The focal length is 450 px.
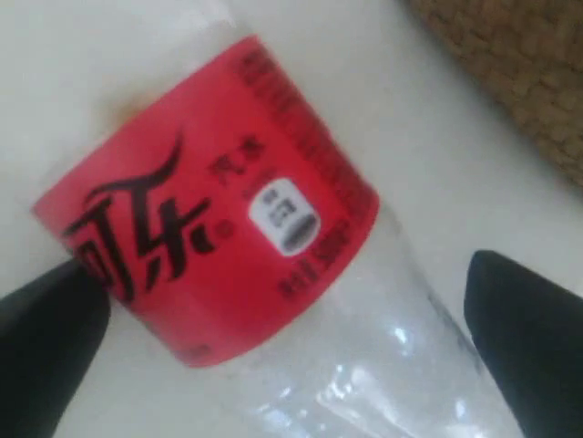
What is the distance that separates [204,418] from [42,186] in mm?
82

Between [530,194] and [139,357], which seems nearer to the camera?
[139,357]

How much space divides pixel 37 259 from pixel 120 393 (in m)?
0.044

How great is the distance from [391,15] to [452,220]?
0.251ft

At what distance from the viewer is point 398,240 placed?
15.6 cm

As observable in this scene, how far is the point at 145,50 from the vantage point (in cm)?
13.1

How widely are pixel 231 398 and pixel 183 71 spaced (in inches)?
3.91

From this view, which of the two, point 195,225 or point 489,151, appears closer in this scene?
point 195,225

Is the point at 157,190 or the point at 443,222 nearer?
the point at 157,190

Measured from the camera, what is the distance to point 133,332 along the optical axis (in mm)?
129

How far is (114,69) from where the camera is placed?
128mm

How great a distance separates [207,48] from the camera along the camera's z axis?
136mm

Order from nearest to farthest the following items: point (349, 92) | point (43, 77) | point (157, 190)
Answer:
point (157, 190), point (43, 77), point (349, 92)

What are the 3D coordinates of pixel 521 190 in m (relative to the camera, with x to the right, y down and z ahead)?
(0.090, -0.003, 0.176)

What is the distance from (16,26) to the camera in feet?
0.403

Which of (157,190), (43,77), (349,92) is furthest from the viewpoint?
(349,92)

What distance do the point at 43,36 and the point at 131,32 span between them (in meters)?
0.023

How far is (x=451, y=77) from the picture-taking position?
16.7cm

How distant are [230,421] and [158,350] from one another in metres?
0.032

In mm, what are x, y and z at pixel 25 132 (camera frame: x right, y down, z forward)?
(-71, -18, 122)

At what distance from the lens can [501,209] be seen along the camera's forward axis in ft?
0.571

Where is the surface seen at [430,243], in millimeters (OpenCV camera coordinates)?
(51, 16, 164)

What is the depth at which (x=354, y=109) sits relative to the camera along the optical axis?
155mm
